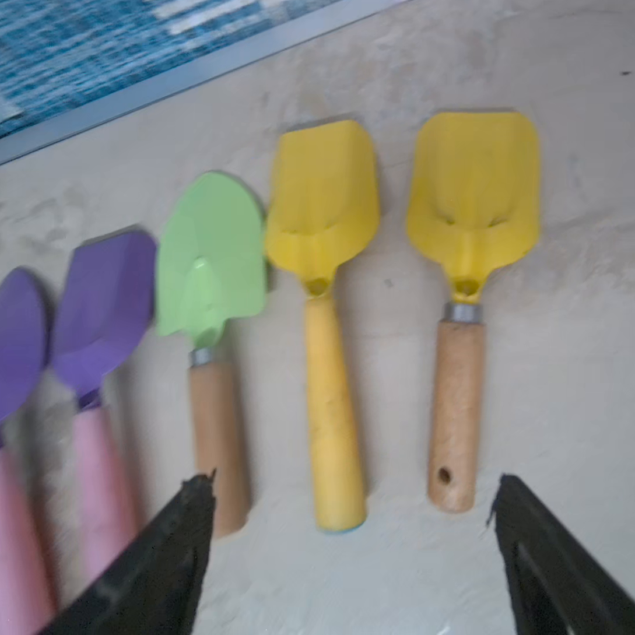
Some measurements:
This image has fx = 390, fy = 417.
Once the image is turned upside down by a half-turn rotation, is the light green shovel at (211, 245) on the left or right of the yellow scoop at (324, 213)?
(a) left
(b) right
(b)
To bring the light green shovel at (211, 245) horizontally closer to the yellow scoop at (324, 213), is moving it leftward in the image the wrong way?
(a) no
(b) yes
(b)
